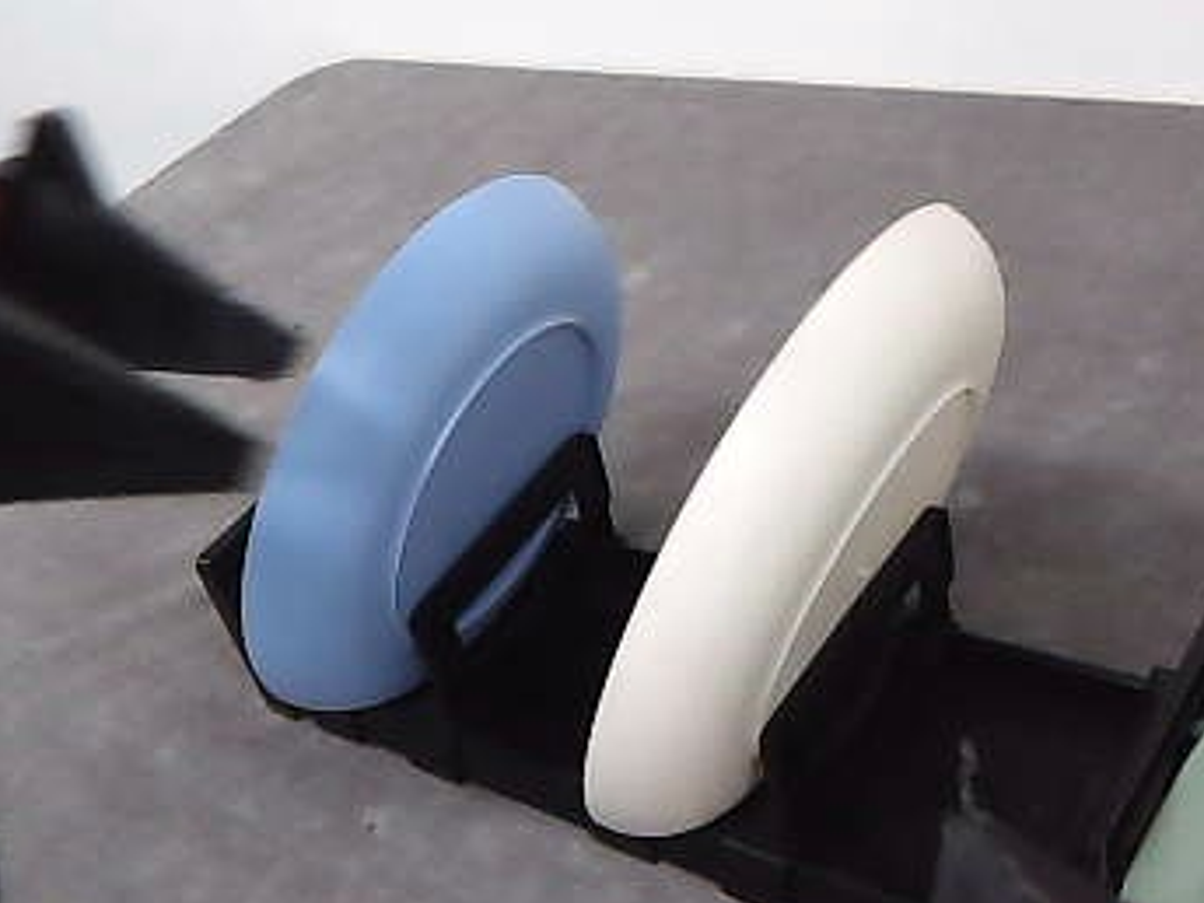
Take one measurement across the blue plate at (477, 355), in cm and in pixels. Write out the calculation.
Physical size: about 18.3 cm
Opposite edges: (258, 675), (585, 211)
Size in the image = sqrt((585 - 258)^2 + (675 - 211)^2) = 568 px
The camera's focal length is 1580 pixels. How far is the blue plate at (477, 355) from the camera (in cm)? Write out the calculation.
Distance from the camera = focal length * physical size / size in the image = 1580 * 18.3 / 568 = 50.9 cm
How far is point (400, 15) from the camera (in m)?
1.070
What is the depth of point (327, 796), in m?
0.573
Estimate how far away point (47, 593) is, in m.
0.728
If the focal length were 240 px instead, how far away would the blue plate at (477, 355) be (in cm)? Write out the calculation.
Distance from the camera = focal length * physical size / size in the image = 240 * 18.3 / 568 = 7.7 cm
